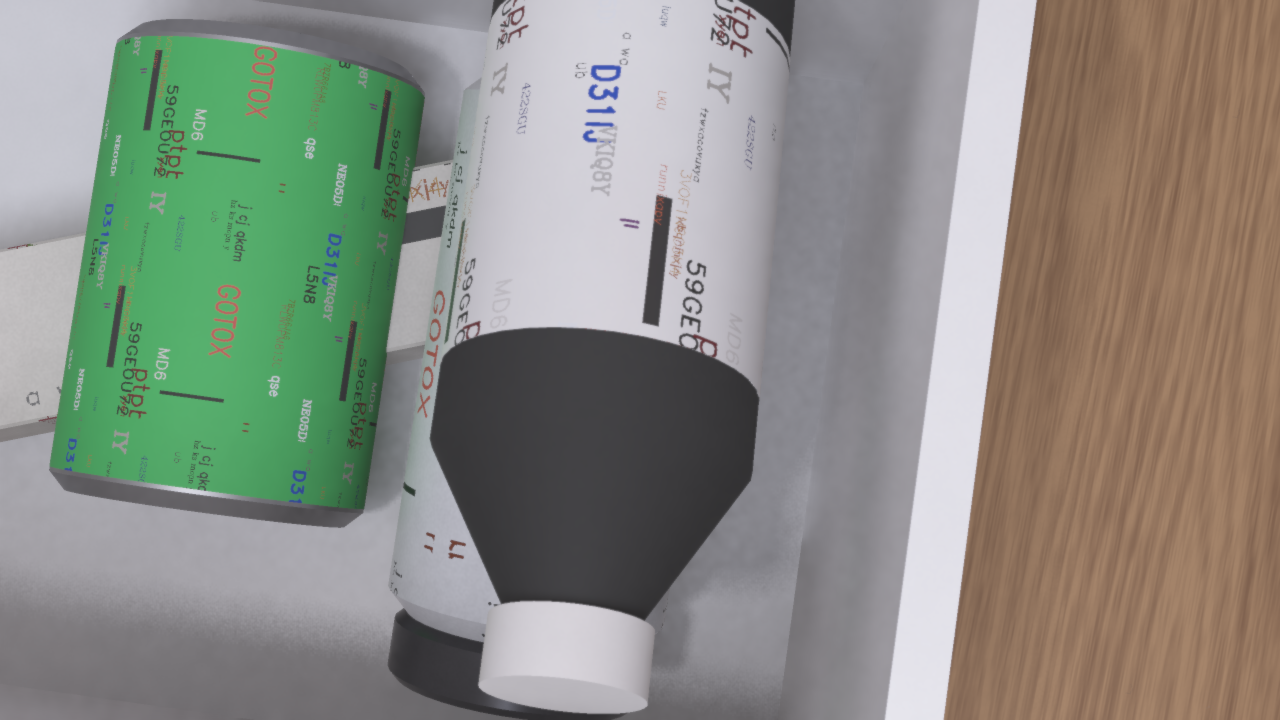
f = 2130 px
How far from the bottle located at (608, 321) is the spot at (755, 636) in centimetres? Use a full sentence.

A straight line from the spot at (755, 636) to the bottle located at (608, 321) would be 19.2 cm long.

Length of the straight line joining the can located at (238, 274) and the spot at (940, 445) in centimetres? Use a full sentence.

The Euclidean distance from the can located at (238, 274) to the spot at (940, 445) measures 20.2 cm.

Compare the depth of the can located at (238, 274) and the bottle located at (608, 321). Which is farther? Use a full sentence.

Of the can located at (238, 274) and the bottle located at (608, 321), the more distant from the viewpoint is the can.

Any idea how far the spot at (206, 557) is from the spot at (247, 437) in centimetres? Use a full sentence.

A string stretched from the spot at (206, 557) to the spot at (247, 437) would measure 8.0 cm.

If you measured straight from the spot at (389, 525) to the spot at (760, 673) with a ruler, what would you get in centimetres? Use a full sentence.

The straight-line distance between the spot at (389, 525) and the spot at (760, 673) is 10.1 cm.

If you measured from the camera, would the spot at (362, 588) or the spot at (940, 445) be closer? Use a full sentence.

For the spot at (362, 588) versus the spot at (940, 445), closer to the camera is the spot at (940, 445).

